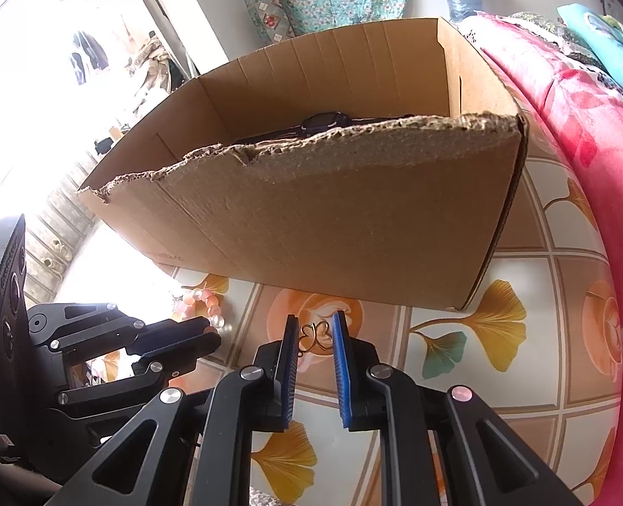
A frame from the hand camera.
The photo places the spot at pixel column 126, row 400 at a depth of 9.2 cm.
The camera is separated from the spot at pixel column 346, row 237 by 10.1 cm.
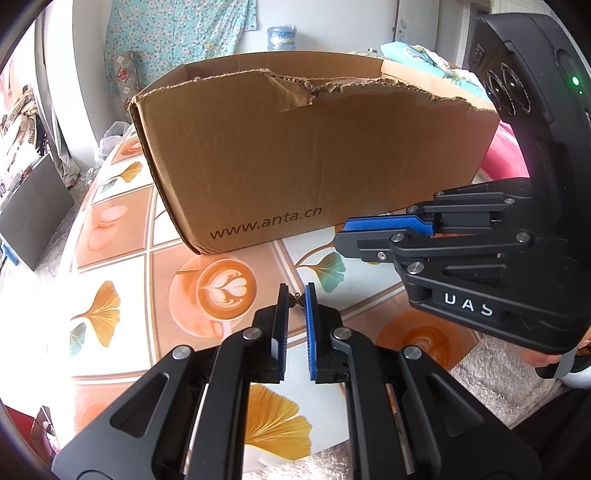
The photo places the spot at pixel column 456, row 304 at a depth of 6.1 cm.
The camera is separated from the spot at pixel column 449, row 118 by 12.0 cm.
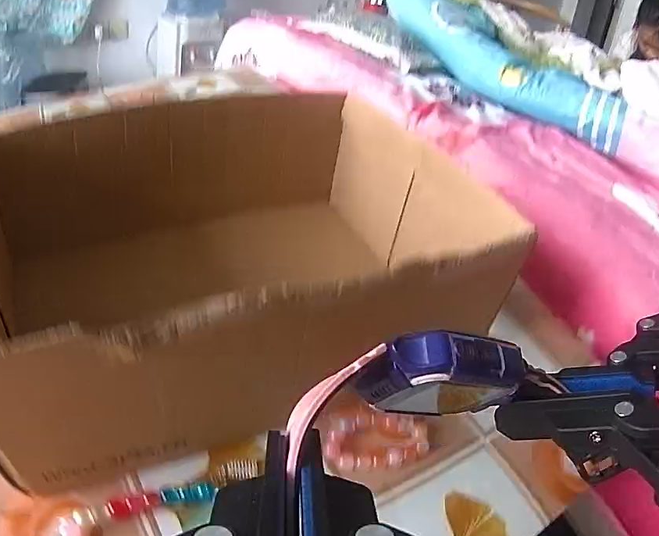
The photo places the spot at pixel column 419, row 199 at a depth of 34.1 cm.
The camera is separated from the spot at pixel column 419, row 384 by 13.4 cm.
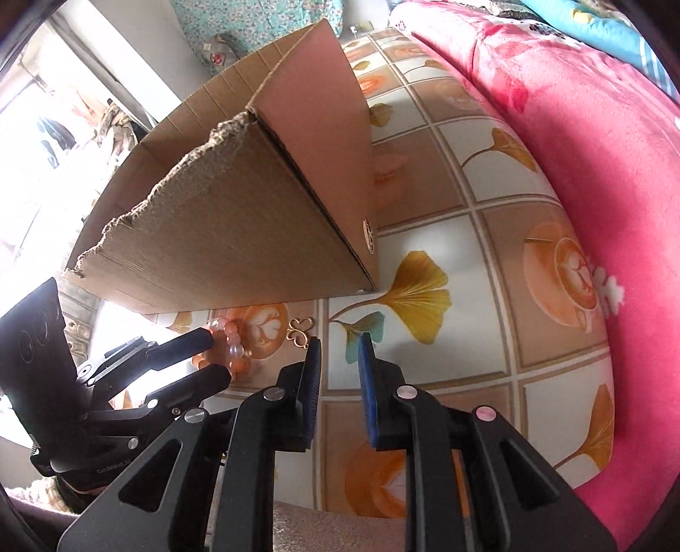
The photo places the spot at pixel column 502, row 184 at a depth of 13.2 cm.
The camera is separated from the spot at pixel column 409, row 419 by 7.1 cm.
